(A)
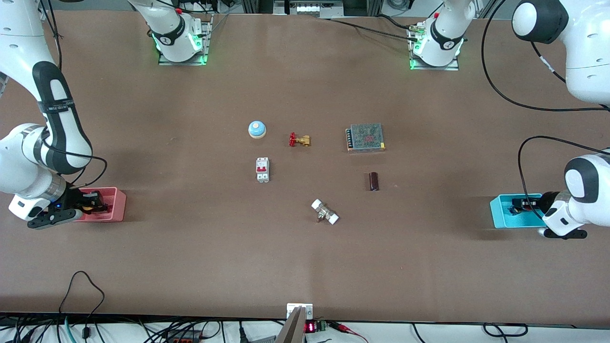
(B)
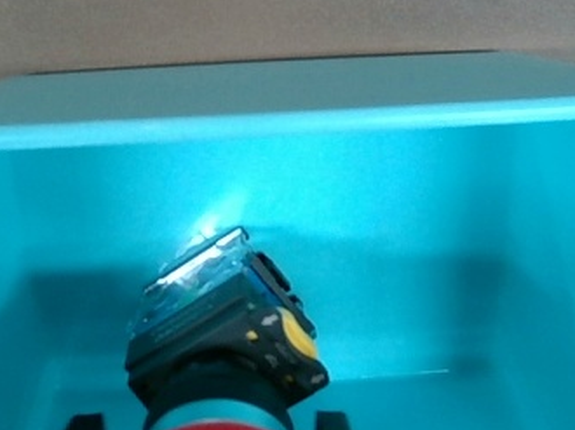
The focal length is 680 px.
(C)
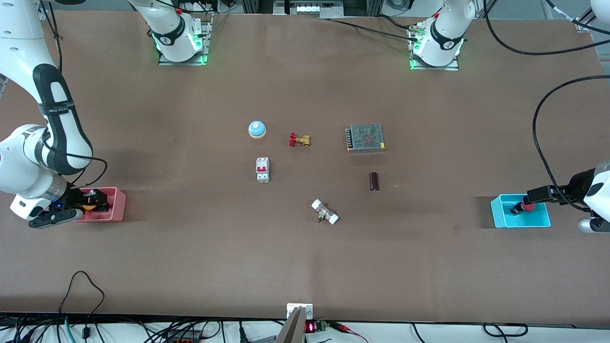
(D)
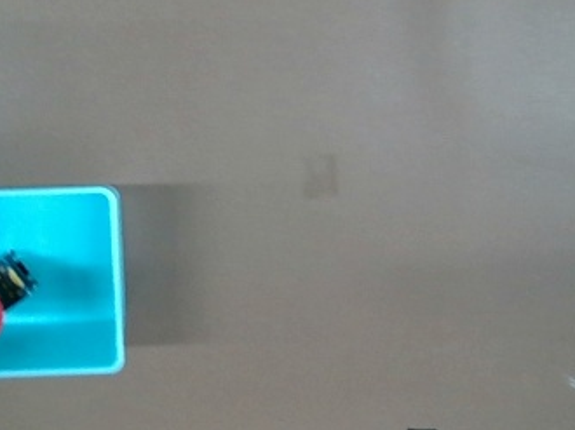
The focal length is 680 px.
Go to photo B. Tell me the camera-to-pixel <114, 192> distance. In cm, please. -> That's 16.8 cm.
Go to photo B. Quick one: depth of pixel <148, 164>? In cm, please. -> Approximately 16.6 cm.
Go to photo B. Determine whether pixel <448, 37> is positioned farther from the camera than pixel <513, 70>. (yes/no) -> Yes.
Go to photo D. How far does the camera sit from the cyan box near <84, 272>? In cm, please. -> 44.6 cm.
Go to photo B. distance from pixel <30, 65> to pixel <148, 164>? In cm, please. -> Somewhere around 3.6 cm.
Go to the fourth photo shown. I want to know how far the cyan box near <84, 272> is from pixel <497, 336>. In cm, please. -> 29.2 cm
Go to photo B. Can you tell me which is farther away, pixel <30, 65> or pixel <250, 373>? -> The farther one is pixel <30, 65>.
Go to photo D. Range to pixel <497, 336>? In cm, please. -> Approximately 49.0 cm.
